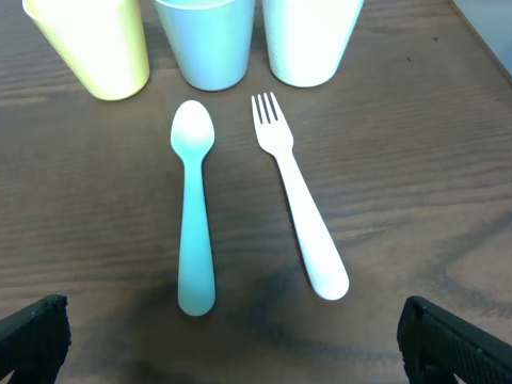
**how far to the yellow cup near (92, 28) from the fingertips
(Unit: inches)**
8.4 in.

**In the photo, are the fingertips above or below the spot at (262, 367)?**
Above.

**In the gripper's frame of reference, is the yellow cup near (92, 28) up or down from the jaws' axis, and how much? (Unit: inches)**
2.8 in up.

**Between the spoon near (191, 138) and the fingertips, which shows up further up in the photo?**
The spoon near (191, 138).

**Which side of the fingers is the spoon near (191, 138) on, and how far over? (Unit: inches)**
1.1 in left.

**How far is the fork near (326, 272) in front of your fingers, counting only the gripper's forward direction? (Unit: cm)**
9.2 cm.

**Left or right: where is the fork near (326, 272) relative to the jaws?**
Right.

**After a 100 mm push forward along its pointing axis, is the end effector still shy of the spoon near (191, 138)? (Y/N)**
Y.

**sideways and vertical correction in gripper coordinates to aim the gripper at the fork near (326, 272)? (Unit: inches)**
2.3 in right, 2.4 in down.

